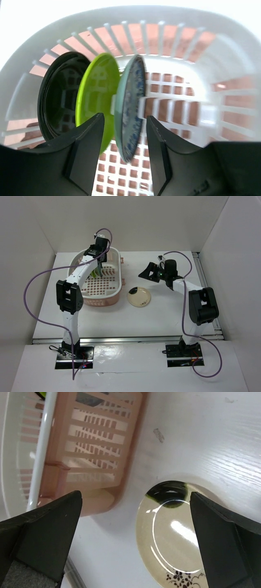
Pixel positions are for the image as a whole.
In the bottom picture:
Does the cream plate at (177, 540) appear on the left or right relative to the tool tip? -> right
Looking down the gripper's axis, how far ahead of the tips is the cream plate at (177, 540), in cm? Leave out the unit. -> 1.5
